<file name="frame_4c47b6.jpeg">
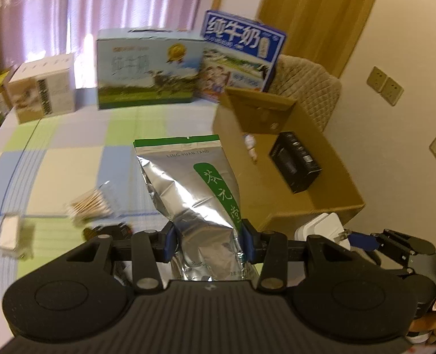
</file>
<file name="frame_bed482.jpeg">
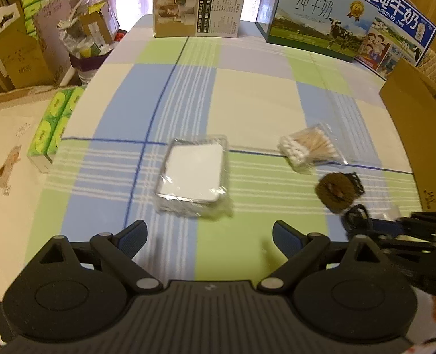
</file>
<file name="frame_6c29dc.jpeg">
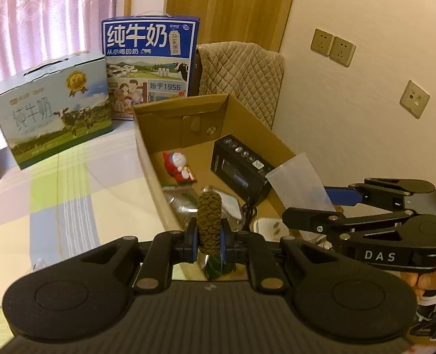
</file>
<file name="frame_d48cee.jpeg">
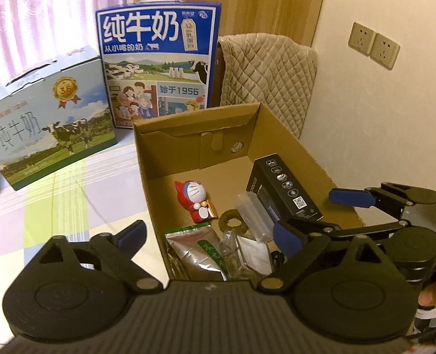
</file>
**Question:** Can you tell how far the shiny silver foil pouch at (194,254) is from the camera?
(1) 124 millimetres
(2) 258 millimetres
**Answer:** 2

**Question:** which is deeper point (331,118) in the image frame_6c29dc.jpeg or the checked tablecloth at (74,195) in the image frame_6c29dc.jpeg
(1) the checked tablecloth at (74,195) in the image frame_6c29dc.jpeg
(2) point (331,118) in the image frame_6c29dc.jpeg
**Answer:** 2

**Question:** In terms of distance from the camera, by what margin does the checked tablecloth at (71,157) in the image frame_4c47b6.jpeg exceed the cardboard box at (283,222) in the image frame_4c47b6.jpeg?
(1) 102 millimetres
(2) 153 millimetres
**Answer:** 1

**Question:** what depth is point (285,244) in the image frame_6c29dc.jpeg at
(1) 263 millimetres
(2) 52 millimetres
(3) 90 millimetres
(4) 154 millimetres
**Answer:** 3

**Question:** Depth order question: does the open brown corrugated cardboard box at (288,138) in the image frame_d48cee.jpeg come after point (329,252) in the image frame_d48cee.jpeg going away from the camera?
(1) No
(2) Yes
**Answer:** 2

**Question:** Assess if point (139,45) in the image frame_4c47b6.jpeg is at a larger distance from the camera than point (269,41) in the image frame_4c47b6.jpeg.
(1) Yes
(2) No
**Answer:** 2

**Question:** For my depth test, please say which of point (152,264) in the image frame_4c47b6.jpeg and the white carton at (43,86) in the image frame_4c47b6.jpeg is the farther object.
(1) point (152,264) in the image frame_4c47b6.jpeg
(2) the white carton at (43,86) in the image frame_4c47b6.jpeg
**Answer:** 2

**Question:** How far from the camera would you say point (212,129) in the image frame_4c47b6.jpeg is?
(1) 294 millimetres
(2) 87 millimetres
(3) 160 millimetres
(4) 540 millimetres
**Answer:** 4

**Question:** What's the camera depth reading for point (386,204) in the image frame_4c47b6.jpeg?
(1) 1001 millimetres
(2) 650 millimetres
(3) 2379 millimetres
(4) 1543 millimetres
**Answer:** 2

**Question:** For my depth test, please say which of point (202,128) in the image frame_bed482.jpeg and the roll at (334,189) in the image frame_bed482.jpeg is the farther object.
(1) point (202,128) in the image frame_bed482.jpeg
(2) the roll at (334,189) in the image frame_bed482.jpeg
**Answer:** 1

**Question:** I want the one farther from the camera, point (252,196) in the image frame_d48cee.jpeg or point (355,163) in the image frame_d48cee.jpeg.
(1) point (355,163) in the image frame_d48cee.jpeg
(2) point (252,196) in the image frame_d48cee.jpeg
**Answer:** 1

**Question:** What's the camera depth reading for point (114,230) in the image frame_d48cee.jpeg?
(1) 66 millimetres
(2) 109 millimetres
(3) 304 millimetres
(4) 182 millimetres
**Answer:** 3

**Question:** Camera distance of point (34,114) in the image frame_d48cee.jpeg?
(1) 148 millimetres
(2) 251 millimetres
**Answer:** 2

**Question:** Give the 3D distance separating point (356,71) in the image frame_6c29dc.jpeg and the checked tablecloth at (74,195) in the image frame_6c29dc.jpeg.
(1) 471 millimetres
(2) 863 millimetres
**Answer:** 2

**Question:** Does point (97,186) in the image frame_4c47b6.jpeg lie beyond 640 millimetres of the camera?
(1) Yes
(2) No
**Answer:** 2

